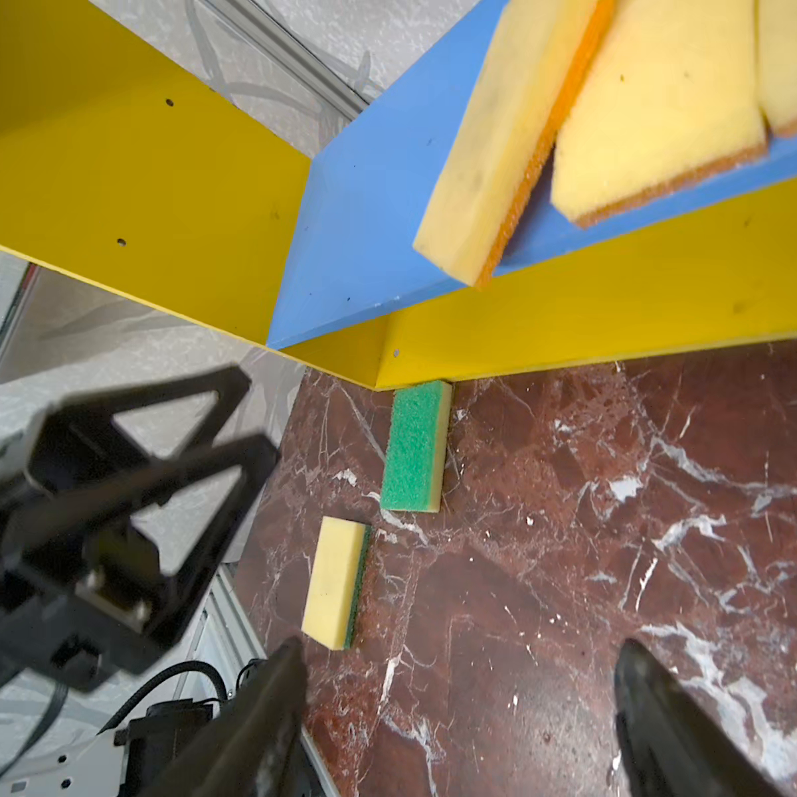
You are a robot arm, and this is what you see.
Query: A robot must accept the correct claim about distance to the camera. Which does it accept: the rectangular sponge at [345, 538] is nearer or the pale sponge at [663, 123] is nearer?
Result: the pale sponge is nearer
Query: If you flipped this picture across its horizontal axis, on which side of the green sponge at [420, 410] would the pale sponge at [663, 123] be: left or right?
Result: right
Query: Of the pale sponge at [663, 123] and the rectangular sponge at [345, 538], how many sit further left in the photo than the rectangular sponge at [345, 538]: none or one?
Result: none
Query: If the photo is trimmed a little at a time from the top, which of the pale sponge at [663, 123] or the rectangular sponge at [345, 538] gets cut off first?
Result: the pale sponge
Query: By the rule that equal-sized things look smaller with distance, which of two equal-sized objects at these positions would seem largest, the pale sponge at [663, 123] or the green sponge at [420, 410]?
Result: the pale sponge
